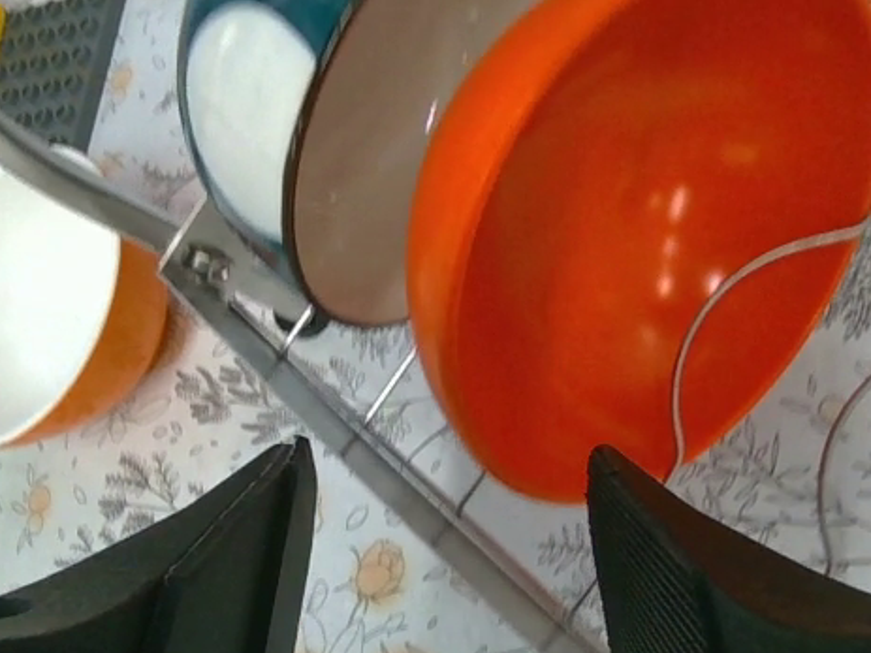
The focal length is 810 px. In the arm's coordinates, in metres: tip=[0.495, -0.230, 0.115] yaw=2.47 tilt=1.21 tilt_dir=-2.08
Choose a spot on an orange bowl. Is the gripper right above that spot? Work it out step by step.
Orange bowl: at (661, 136)
Spot straight below the gripper: (591, 509)
Offset right in the image ≈ 0.042 m
Offset up in the image ≈ 0.065 m
Image right, in the arm's axes = (cos(yaw), sin(yaw)) = (cos(2.47), sin(2.47)) = (-0.783, 0.622)
Image up, in the arm's axes = (-sin(yaw), cos(yaw)) = (-0.622, -0.783)
Move = offset right * image right + offset up * image up = 0.042 * (-0.783, 0.622) + 0.065 * (-0.622, -0.783) = (-0.073, -0.025) m
Target = tip + move = (0.495, -0.230) + (-0.073, -0.025) = (0.422, -0.255) m
Distance to move = sqrt((-0.073)^2 + (-0.025)^2) = 0.077 m
Lined up (within 0.02 m)? 0.077 >= 0.02, so no
